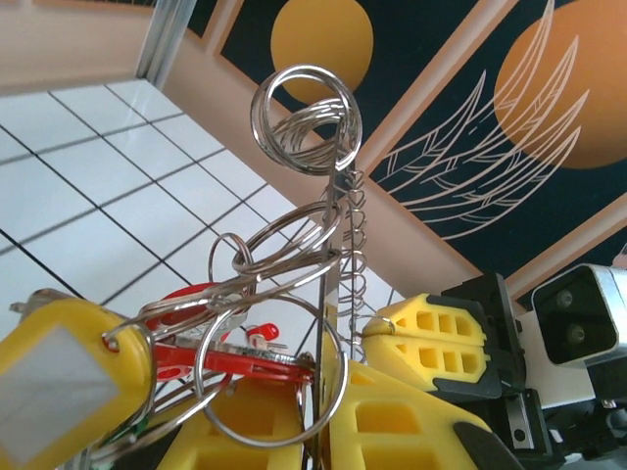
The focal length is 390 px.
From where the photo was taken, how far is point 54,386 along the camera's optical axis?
6.6 centimetres

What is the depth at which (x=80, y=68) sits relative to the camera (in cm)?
61.4

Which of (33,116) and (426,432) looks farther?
(33,116)

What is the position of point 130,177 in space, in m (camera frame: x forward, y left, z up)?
(0.526, 0.247, 0.081)

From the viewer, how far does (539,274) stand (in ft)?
2.199

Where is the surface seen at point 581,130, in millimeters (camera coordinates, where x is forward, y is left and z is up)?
(559, -393, 155)

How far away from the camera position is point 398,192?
69.6 centimetres

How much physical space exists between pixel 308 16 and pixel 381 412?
677 millimetres

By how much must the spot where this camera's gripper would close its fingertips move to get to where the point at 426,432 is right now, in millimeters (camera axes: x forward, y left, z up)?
(-32, -17, 3)

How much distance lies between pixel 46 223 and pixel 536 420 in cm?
46.8

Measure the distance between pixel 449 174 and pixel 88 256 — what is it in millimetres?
543

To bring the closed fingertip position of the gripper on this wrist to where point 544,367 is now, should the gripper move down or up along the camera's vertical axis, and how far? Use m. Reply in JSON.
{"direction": "down", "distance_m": 0.038}

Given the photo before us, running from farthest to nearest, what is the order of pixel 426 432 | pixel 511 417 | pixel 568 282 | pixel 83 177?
pixel 83 177, pixel 511 417, pixel 568 282, pixel 426 432

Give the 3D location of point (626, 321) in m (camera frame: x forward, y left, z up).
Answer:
(0.168, -0.138, -0.037)

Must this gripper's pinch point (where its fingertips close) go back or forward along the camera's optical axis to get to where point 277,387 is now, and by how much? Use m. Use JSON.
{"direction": "back", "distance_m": 0.018}

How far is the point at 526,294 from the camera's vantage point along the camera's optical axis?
692 millimetres

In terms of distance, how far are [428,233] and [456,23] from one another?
0.338 metres

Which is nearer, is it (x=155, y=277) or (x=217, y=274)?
(x=155, y=277)

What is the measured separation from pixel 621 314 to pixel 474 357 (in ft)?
0.222

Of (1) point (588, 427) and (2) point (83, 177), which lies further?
(2) point (83, 177)

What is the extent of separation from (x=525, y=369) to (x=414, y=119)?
1.621 feet

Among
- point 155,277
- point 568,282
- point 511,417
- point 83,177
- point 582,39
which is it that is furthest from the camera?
point 582,39

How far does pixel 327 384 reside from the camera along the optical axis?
0.075m

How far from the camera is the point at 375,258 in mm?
763

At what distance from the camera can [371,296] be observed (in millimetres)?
661

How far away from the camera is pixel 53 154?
477mm

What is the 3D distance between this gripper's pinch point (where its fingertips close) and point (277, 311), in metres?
0.430
